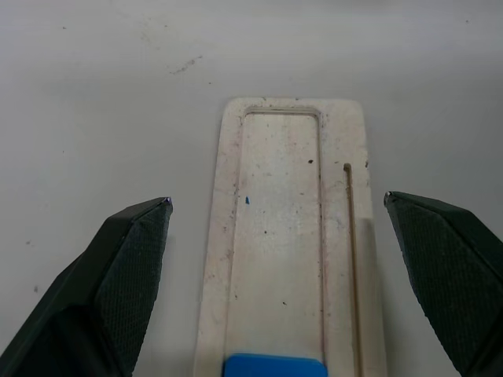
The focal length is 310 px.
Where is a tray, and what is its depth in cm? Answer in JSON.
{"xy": [278, 236], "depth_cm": 11.4}
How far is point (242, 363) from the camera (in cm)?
9.3
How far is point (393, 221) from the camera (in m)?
0.095
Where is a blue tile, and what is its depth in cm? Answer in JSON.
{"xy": [275, 366], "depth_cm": 9.2}
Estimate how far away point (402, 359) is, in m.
0.095
